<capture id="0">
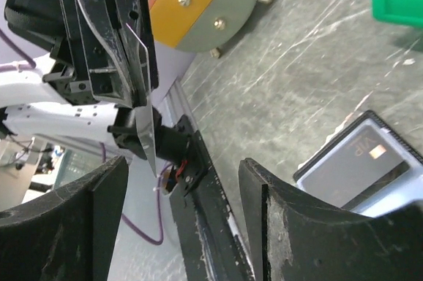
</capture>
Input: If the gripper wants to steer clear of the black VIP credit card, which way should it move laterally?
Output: left
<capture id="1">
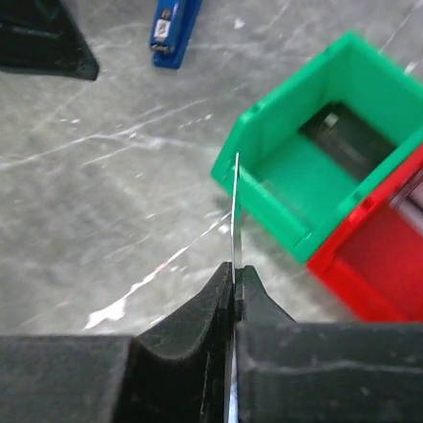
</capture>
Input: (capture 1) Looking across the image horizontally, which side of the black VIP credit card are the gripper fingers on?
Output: left
